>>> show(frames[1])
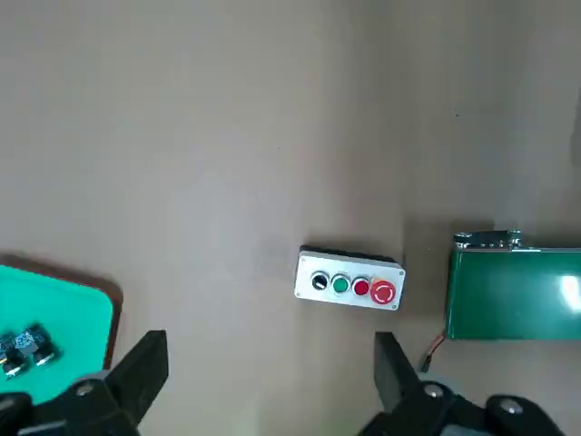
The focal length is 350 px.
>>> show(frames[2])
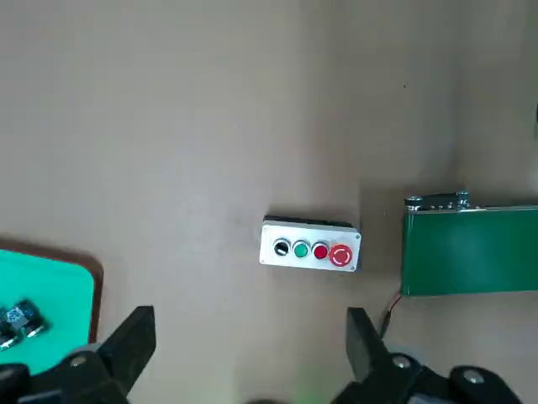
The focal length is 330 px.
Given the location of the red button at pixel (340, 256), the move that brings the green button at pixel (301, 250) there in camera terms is 2.6 inches to the right, 0.4 inches down and 0.2 inches back.
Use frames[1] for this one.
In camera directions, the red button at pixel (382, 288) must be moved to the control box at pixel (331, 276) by 3.1 inches to the left, 0.7 inches up and 0.4 inches forward.
